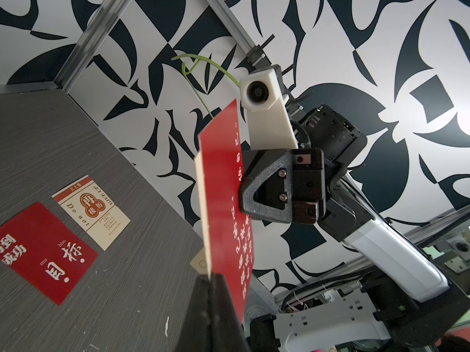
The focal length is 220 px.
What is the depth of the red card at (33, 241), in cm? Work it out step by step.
Physical span ≈ 14.3 cm
Opposite edges: (8, 221), (79, 279)
Span in the image = sqrt((79 - 8)^2 + (279 - 221)^2) = 92 px
Distance from the camera = focal length * physical span / span in the image = 220 * 14.3 / 92 = 34.2 cm
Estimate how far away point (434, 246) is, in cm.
64.9
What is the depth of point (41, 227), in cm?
37.9
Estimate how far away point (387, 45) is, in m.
0.514
